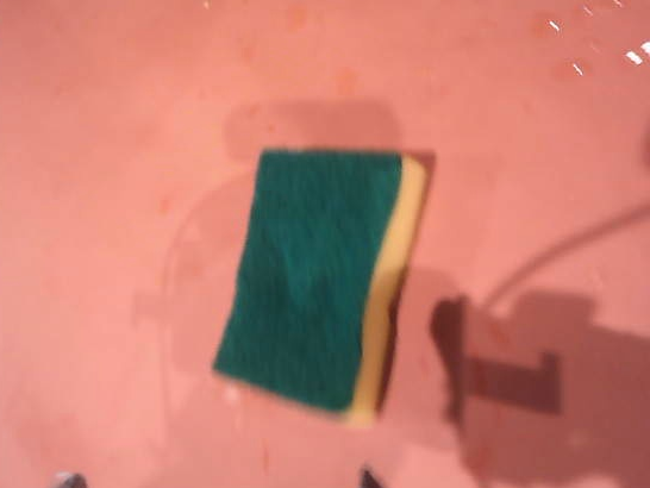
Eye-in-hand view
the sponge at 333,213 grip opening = 6.9 centimeters
